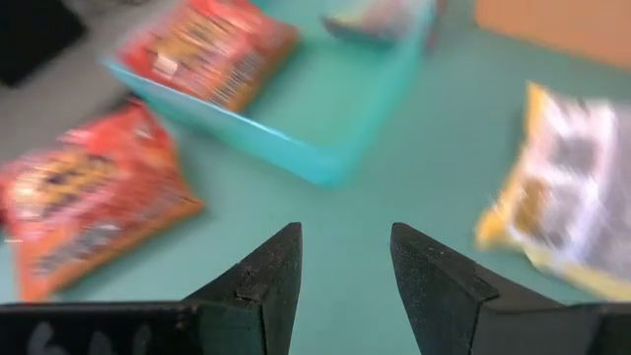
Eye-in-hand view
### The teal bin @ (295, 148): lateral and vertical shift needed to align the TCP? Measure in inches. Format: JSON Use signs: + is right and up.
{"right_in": -1.0, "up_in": 0.0}

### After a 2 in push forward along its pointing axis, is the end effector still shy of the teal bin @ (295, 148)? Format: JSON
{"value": true}

